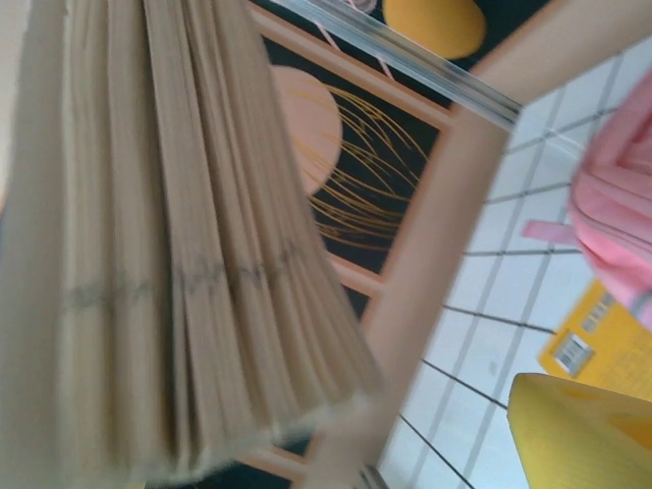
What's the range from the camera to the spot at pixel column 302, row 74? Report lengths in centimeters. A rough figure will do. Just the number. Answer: 74
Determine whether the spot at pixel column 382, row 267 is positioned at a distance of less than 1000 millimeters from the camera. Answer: yes
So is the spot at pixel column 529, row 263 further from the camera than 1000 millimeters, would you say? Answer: no
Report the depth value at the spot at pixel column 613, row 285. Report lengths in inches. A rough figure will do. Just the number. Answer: 12
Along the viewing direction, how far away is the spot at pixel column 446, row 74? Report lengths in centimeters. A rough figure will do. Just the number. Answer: 76
